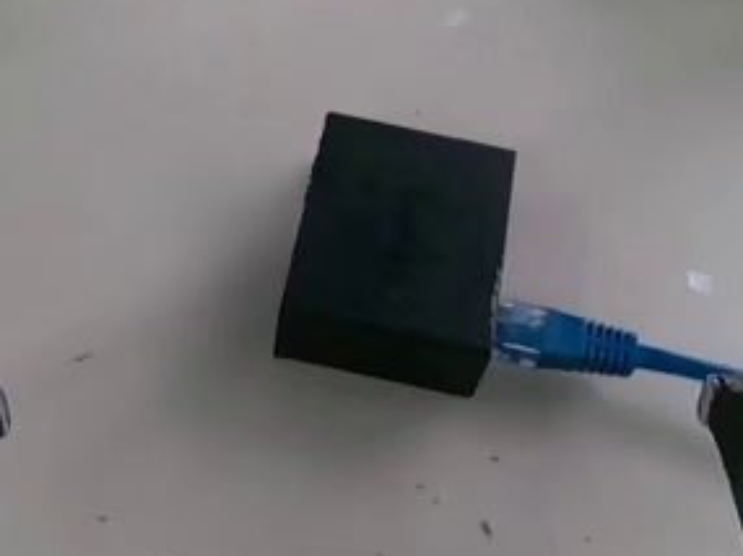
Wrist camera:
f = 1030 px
[request] Would a ruler show the small black box at (398, 261) as wider than 2.3 centimeters? Write 1 for yes and 0 for no.
[reply] 1
